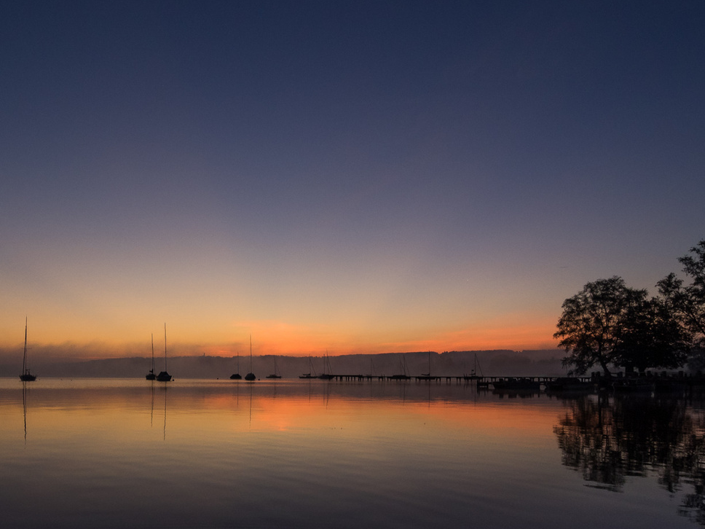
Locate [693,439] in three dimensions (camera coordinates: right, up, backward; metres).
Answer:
(14.68, -7.91, -26.97)

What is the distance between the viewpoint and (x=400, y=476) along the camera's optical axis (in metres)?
15.6

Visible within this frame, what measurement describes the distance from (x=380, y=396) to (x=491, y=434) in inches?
1748

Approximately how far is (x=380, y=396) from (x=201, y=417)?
38.4m

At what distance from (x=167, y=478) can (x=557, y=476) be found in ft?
36.2

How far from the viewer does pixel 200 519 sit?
10.2 metres

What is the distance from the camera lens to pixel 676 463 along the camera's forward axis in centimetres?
1982

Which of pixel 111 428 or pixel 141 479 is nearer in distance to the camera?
pixel 141 479

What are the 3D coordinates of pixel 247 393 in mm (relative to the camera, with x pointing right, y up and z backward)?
(-14266, -17628, -72675)

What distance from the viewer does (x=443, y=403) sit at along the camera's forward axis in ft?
181

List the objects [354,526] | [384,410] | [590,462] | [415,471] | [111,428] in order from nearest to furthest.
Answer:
[354,526] < [415,471] < [590,462] < [111,428] < [384,410]

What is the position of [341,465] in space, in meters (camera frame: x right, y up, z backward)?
(-0.40, -6.29, -16.98)

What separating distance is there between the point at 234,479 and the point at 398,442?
999 centimetres

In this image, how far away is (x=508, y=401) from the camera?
61.9 meters

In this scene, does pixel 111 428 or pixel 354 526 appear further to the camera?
pixel 111 428

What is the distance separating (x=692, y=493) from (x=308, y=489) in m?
9.30

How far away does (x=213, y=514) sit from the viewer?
10.7 m

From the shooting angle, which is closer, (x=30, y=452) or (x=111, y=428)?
(x=30, y=452)

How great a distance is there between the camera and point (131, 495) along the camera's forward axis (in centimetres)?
1186

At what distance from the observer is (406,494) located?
13402 millimetres

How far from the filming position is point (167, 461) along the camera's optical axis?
16.6 metres

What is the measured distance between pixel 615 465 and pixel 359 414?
2009cm

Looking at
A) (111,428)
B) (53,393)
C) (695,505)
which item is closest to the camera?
(695,505)
